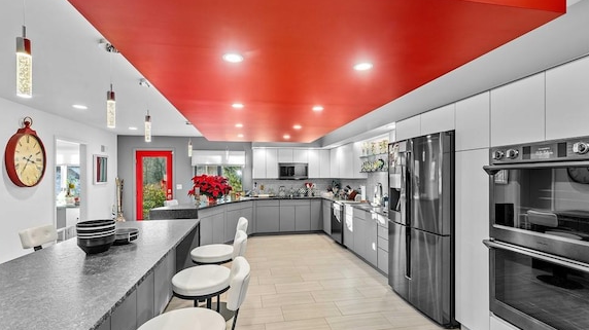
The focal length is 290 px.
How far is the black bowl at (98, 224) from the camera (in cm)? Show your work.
Edge pixels: (76, 225), (115, 221)
Actual span ≈ 27.1 cm
Span in pixels = sqrt((115 - 76)^2 + (225 - 221)^2) = 39 px
Depth = focal length * actual span / span in pixels = 290 * 27.1 / 39 = 201.5 cm
